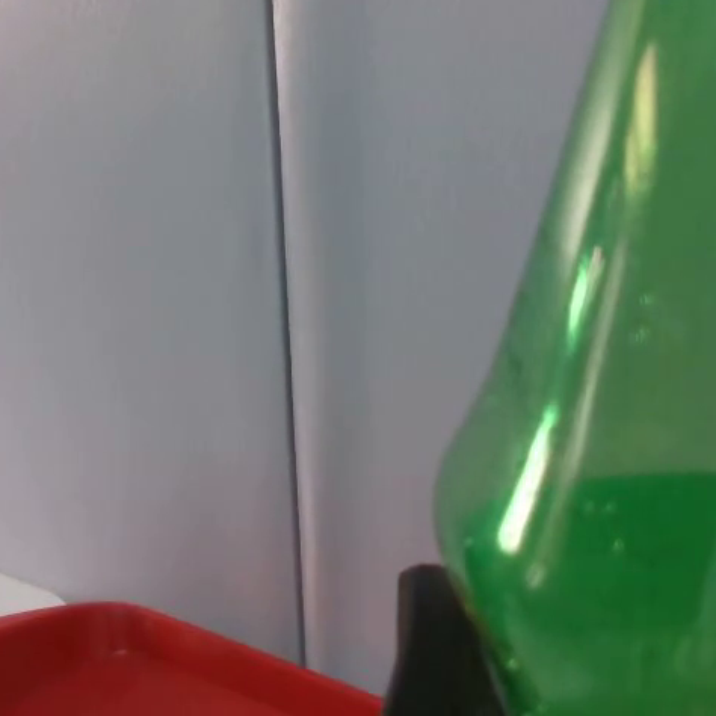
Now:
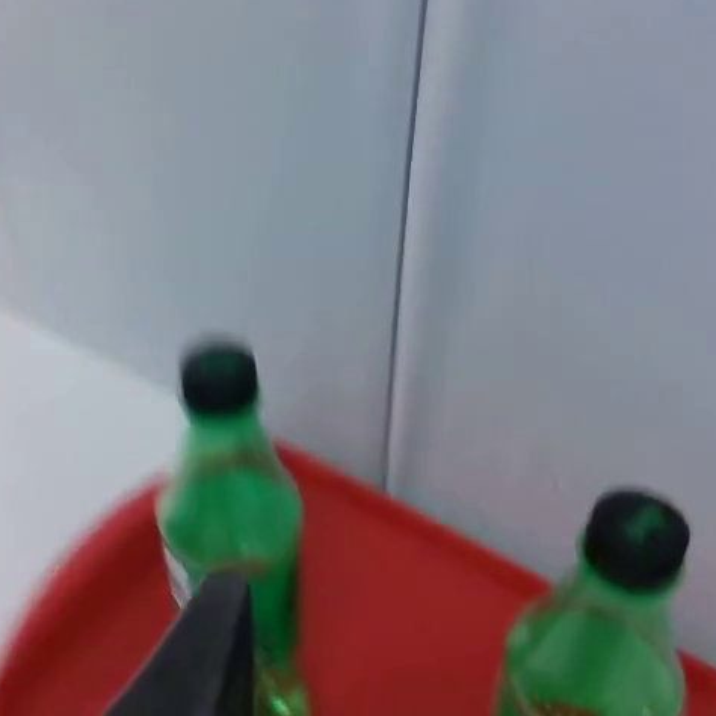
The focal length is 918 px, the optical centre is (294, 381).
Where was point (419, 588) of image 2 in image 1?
out of view
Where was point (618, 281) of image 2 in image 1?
[580, 39]
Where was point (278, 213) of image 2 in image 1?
[53, 173]
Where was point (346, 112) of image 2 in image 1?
out of view
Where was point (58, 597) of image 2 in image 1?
out of view
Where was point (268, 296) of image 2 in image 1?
[58, 339]
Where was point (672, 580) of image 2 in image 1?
out of view
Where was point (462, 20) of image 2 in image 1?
out of view
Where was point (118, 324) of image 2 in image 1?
out of view
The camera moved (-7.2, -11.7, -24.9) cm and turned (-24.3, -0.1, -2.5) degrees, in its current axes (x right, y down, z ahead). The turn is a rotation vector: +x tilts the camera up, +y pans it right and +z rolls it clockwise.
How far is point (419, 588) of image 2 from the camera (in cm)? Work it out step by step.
Match in image 1: out of view, so can't triangulate
Depth by eye ≈ 56.8 cm
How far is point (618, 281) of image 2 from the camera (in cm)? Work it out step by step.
Match in image 1: (580, 39)
Lens distortion: small
Corrected for the turn = (580, 39) rotated by (24.3, 0.1, 2.5) degrees = (702, -509)
Disparity in y = -509 - 281 = -790 px
Pixels from centre = -509 - 381 = -890 px
Depth = (focal length * move down - pixels from centre * move ahead) / disparity = (918 * (-11.7) - (-890) * (-24.9)) / (-790) = (-10740.6 - 22161) / (-790) = -32901.6 / (-790) = 41.6 cm
